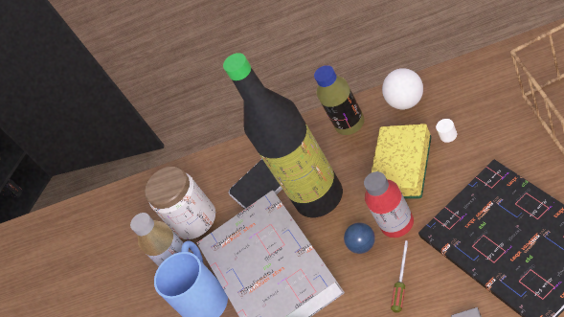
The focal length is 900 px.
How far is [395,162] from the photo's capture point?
1270mm

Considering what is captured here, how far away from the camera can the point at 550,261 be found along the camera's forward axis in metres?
1.110

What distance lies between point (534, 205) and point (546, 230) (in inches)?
1.64

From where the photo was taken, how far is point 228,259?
1.277m

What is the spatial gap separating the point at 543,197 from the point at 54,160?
2042 mm

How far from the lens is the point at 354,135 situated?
1.370m

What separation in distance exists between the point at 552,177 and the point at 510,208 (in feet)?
0.246

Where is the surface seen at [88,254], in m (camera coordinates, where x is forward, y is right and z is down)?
(1.436, -0.307, 0.152)

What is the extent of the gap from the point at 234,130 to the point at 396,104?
1485mm

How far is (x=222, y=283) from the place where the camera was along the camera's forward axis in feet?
4.118

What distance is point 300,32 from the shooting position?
2.932 meters

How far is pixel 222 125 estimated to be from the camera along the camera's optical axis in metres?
2.814

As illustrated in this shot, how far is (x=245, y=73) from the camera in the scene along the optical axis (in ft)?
3.634

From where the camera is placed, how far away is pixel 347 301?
1.203 m

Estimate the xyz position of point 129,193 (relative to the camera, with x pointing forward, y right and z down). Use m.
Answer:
(1.480, -0.249, 0.058)

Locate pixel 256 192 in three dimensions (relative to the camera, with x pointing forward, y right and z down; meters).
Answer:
(1.367, -0.039, 0.052)
